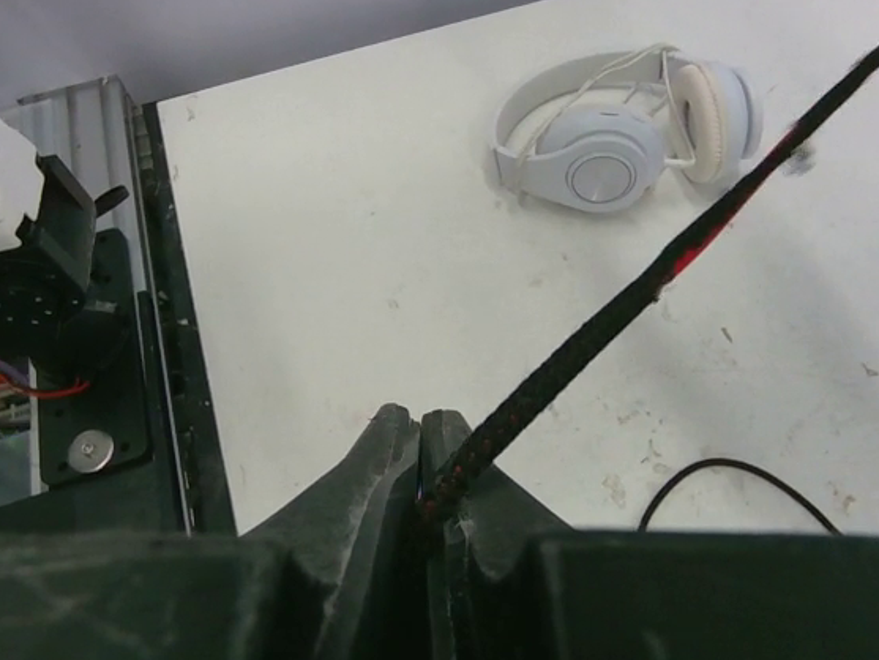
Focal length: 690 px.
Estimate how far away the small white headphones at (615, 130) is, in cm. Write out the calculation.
True span ≈ 19.1 cm
Opposite edges: (494, 157), (756, 99)
Span in pixels = sqrt((756 - 494)^2 + (157 - 99)^2) = 268 px
Distance from the camera = focal length * true span / span in pixels = 690 * 19.1 / 268 = 49.2 cm
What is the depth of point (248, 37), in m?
0.65
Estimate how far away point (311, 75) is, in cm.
62.9
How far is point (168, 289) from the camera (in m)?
0.52
